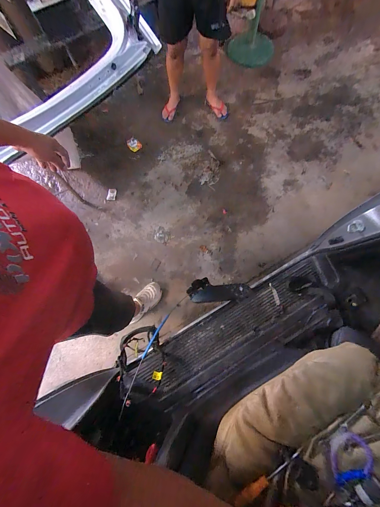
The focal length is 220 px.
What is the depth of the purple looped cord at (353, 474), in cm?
44.0
